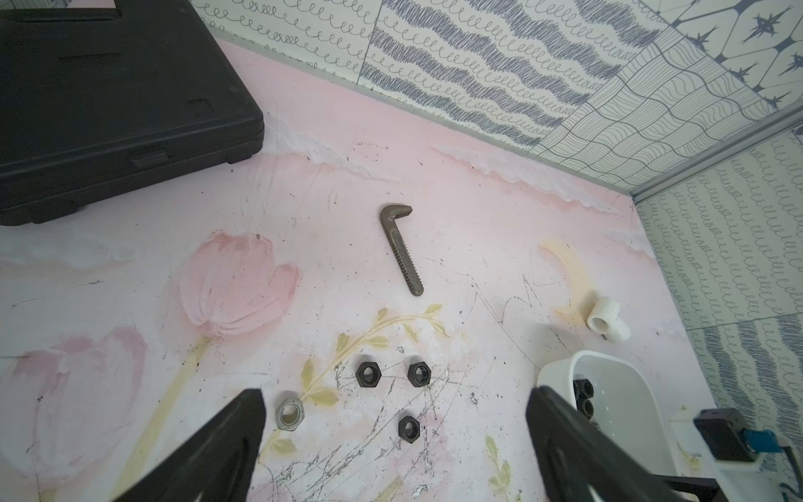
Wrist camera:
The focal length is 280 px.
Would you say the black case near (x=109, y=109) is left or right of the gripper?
left
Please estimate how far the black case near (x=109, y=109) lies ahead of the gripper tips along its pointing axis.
0.237 m
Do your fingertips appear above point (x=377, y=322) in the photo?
no
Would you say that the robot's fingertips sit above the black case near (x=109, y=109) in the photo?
no
